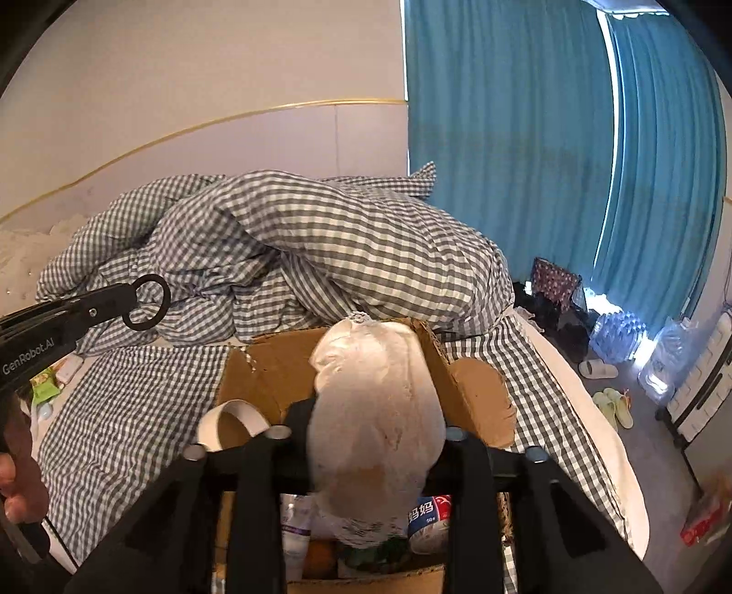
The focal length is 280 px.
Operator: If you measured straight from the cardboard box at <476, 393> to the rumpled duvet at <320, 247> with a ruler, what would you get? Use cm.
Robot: 25.6
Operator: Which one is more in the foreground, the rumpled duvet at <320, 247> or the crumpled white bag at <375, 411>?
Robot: crumpled white bag
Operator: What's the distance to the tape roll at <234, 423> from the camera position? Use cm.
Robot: 24.1
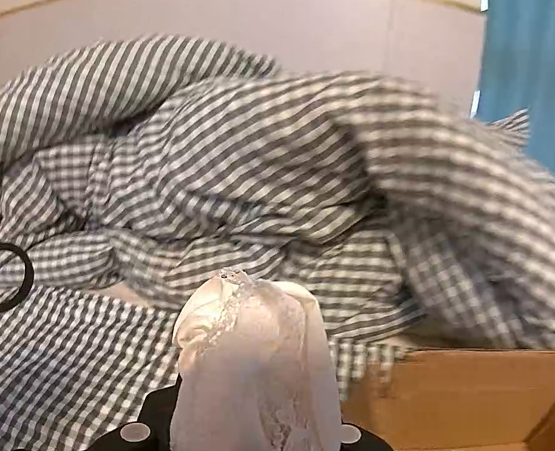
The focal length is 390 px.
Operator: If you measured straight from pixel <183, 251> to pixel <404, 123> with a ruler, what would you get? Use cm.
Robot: 35.9
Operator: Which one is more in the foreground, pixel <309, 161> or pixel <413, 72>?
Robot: pixel <309, 161>
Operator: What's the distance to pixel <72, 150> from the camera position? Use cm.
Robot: 52.4
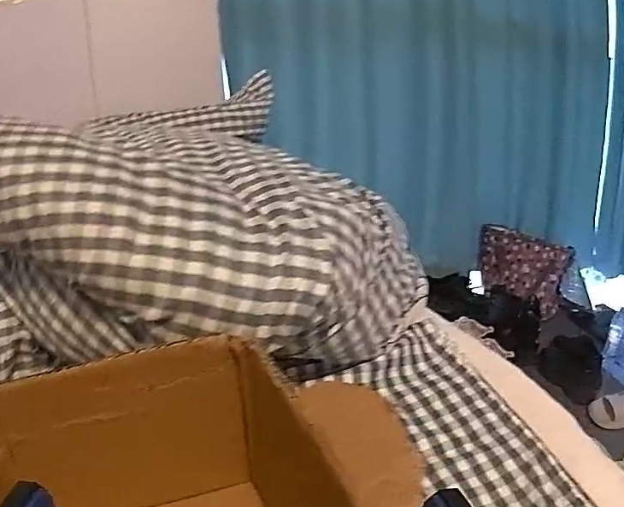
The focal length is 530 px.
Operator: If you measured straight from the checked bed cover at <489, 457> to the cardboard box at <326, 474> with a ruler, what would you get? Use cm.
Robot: 23.8
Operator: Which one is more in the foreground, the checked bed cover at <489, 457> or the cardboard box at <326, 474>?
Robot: cardboard box
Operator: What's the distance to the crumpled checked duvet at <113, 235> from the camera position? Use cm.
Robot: 36.0
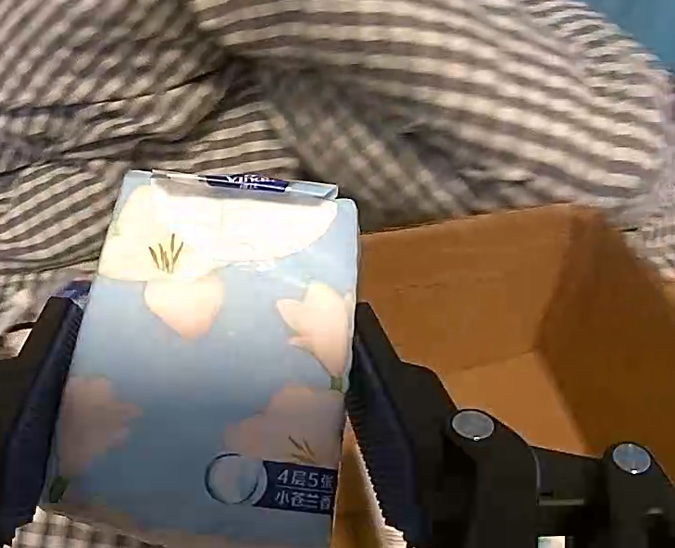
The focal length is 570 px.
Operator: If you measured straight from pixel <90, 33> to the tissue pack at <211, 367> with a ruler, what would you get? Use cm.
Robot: 40.6
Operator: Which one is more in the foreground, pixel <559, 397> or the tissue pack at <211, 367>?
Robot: tissue pack at <211, 367>
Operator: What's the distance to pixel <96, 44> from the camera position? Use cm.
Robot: 41.3
